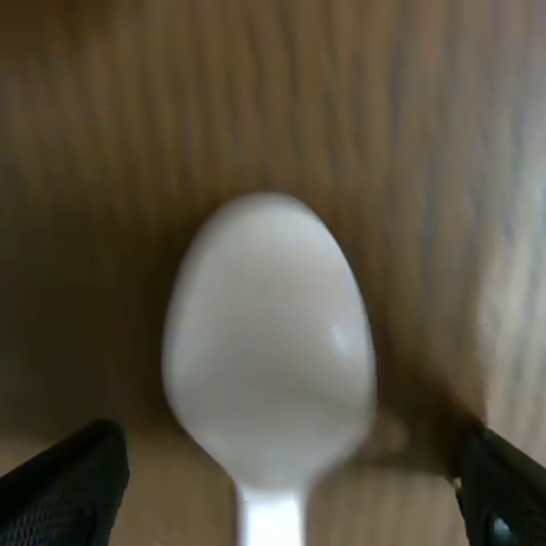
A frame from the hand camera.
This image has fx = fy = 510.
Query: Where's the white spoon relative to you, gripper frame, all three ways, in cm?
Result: About 0.3 cm left, 2.7 cm up and 0.1 cm back.
